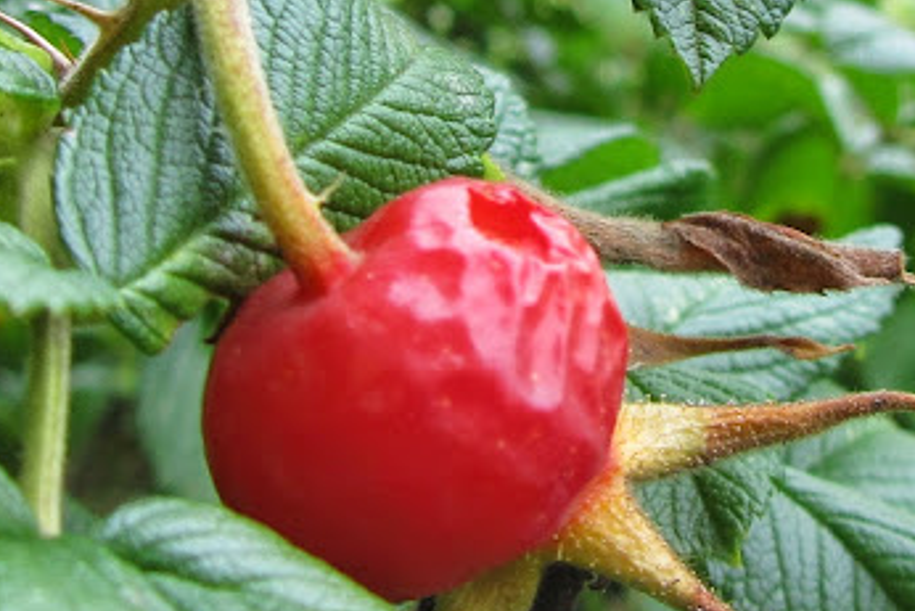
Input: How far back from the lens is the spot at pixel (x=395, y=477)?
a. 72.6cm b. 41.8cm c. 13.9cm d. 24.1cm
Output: c
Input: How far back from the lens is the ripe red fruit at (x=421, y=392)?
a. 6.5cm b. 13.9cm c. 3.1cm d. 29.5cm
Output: b
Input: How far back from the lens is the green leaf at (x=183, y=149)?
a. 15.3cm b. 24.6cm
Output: a
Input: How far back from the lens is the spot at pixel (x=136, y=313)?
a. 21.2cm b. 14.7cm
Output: b
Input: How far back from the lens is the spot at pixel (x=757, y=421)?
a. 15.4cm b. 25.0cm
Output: a
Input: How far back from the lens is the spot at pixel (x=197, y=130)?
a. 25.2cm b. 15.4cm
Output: b
